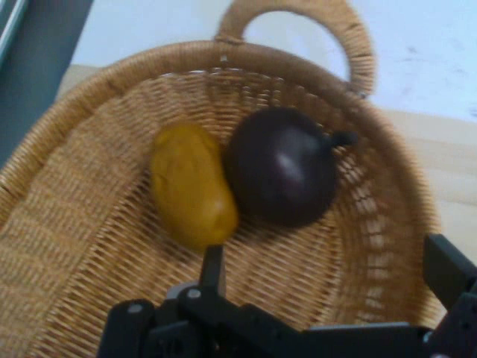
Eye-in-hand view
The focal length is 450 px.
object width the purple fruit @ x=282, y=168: 7.5 cm.
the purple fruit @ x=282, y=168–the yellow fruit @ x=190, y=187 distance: 5.9 cm.
